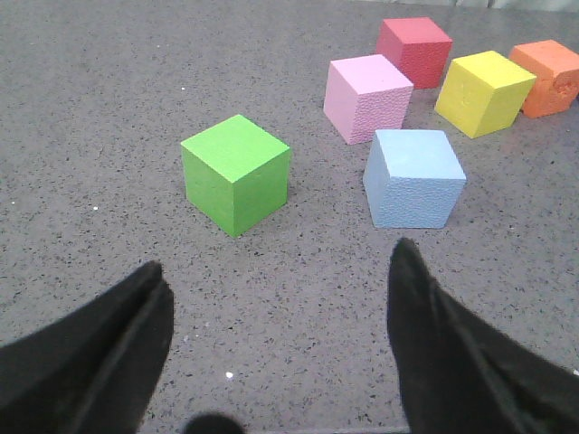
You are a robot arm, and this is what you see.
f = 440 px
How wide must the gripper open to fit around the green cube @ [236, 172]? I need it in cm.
9.2 cm
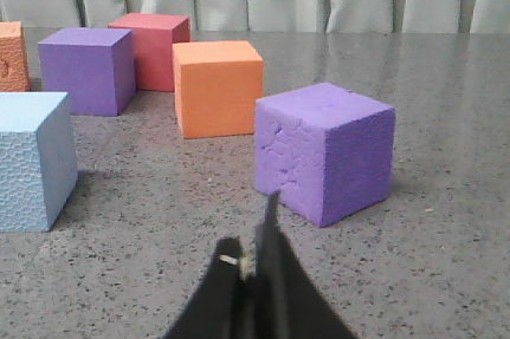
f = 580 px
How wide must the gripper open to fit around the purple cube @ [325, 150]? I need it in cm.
7.8 cm
